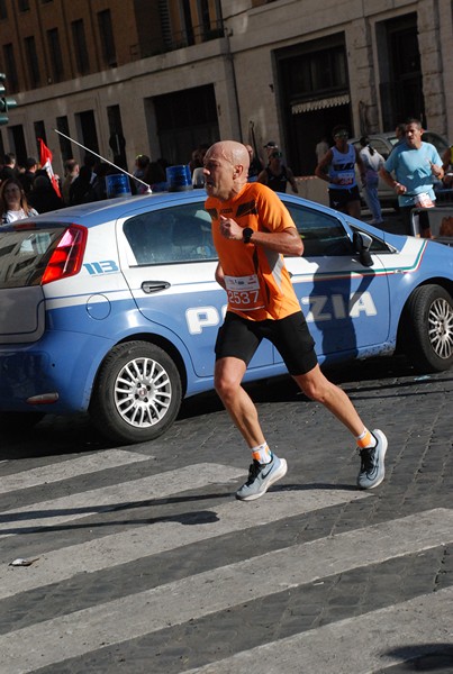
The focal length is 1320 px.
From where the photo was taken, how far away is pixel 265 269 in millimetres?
6586

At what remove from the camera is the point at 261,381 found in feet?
34.2

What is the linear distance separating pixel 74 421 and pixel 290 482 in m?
3.30

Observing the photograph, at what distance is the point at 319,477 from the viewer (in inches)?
273

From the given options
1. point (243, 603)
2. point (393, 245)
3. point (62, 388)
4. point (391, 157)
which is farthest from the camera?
point (391, 157)

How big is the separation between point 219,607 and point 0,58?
5922cm

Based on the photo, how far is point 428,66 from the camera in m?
35.2

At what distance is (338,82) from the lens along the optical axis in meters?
39.5

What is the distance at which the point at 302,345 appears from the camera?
6613 mm

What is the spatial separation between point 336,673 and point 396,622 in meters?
0.45

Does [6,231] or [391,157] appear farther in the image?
[391,157]

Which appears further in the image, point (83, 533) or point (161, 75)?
point (161, 75)

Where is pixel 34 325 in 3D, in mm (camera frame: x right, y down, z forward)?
(-1195, -73, 8234)

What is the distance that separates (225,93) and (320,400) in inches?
1530

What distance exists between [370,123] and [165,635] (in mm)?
33837

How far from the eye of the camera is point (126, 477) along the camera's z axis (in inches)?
296

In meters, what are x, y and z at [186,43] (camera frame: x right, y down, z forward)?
(-1.44, -10.48, 47.22)

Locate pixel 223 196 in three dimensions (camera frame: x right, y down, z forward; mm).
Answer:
(-17, -704, 6613)

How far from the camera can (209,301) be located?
8.70m

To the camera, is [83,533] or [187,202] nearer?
[83,533]

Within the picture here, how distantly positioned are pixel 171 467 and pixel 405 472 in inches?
57.9

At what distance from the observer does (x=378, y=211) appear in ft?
83.6

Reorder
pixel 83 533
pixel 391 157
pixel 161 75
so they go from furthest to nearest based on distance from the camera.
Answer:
1. pixel 161 75
2. pixel 391 157
3. pixel 83 533
